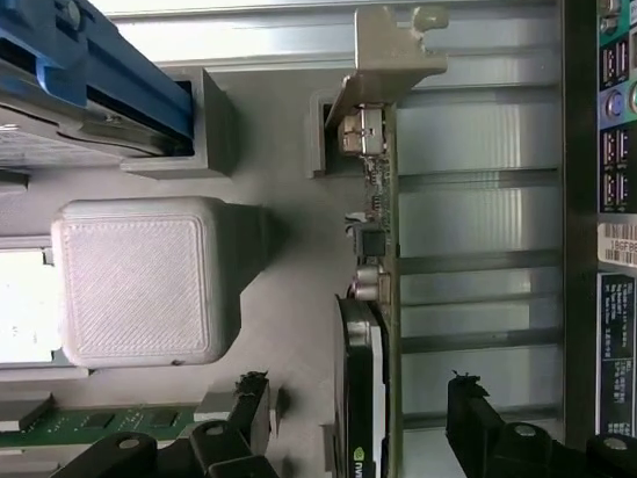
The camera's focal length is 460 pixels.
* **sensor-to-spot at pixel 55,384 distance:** 0.220 m
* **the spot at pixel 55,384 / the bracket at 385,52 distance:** 0.218 m
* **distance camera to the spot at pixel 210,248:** 0.076 m
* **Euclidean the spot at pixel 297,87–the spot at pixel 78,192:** 0.112 m
